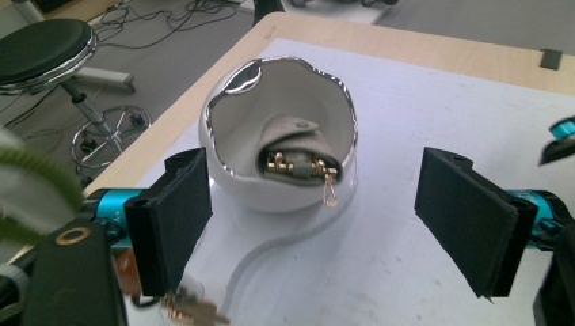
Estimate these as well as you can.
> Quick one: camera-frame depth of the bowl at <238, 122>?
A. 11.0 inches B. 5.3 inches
A
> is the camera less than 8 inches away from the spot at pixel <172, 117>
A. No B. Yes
A
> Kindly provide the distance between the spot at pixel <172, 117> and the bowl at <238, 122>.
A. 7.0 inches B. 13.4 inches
A
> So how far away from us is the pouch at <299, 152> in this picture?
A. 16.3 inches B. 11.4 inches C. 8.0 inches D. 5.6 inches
C
